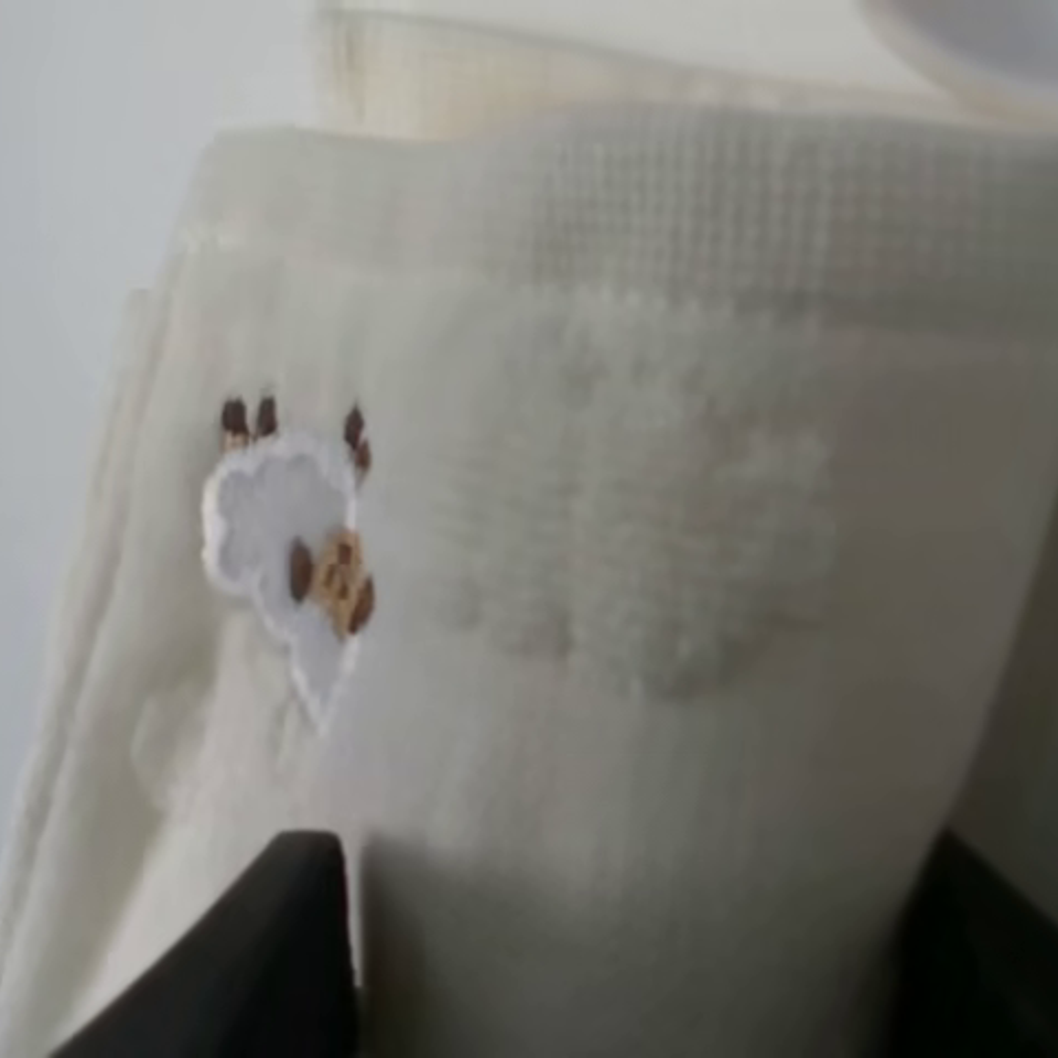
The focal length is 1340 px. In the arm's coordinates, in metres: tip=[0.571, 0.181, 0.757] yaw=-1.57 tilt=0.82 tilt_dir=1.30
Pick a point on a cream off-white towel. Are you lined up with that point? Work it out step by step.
Cream off-white towel: pixel (721, 391)
Going straight down, the gripper lands at: (599, 869)
Error right in the image: about 0.016 m
Error up in the image: about 0.044 m
Image right, in the arm's axes = (cos(yaw), sin(yaw)) = (cos(-1.57), sin(-1.57)) = (0.001, -1.000)
Image up, in the arm's axes = (-sin(yaw), cos(yaw)) = (1.000, 0.001)
Move = error right * image right + error up * image up = 0.016 * (0.001, -1.000) + 0.044 * (1.000, 0.001) = (0.044, -0.016) m
Goal = tip + move = (0.571, 0.181) + (0.044, -0.016) = (0.615, 0.165) m
Length of the move = sqrt(0.044^2 + (-0.016)^2) = 0.047 m
Lined up (within 0.02 m)? 0.047 >= 0.02, so no
